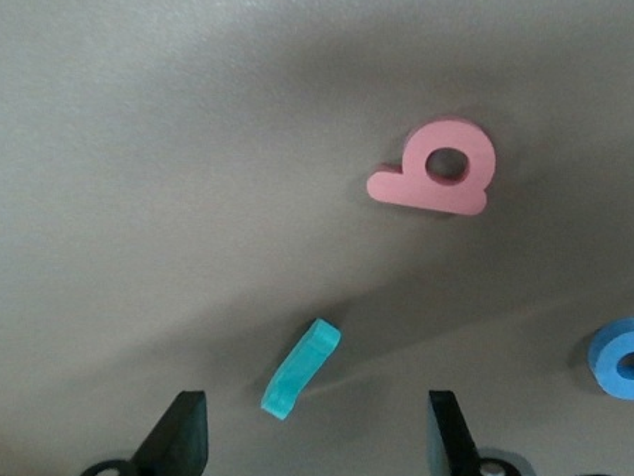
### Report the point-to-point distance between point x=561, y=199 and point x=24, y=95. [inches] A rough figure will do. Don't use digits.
six inches

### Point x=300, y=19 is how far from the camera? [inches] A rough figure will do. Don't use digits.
five inches

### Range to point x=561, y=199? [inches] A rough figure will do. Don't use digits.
six inches

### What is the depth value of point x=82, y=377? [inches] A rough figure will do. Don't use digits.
eight inches

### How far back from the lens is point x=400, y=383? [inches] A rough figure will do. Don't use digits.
seven inches

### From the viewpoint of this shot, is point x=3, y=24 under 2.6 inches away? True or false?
false

